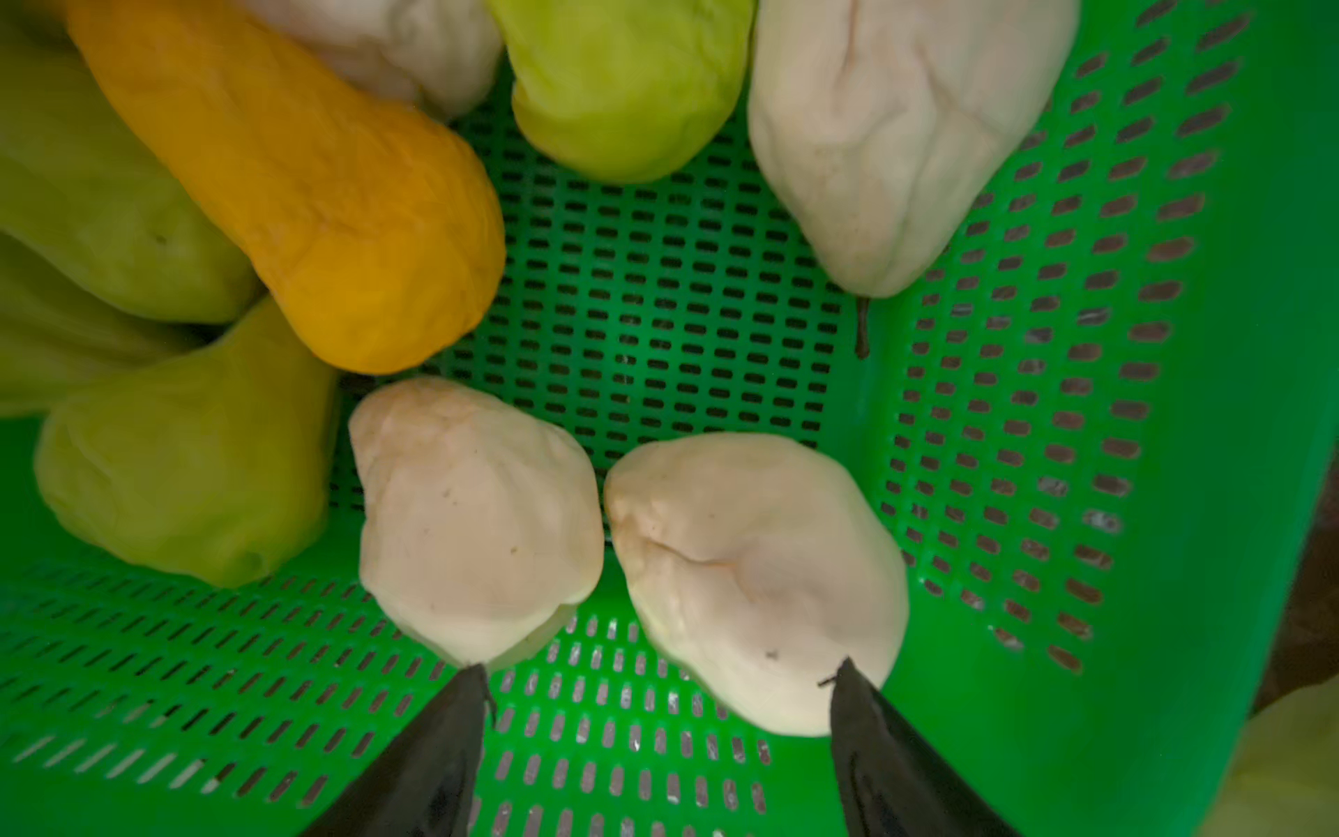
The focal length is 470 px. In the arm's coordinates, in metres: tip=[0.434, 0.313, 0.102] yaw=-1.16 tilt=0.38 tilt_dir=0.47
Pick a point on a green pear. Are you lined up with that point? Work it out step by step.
Green pear: pixel (183, 455)
Spot straight below the gripper: (659, 619)
Offset right in the image ~ -0.115 m
Offset up in the image ~ 0.040 m
Image right, in the arm's axes = (cos(yaw), sin(yaw)) = (cos(-1.16), sin(-1.16)) = (0.399, -0.917)
Image up, in the arm's axes = (-sin(yaw), cos(yaw)) = (0.917, 0.399)
Move = offset right * image right + offset up * image up = -0.115 * (0.399, -0.917) + 0.040 * (0.917, 0.399) = (-0.009, 0.121) m
Goal = tip + move = (0.434, 0.313) + (-0.009, 0.121) = (0.425, 0.434) m
Distance to move = sqrt((-0.009)**2 + 0.121**2) = 0.121 m
Lined up (within 0.02 m)? 0.121 >= 0.02, so no
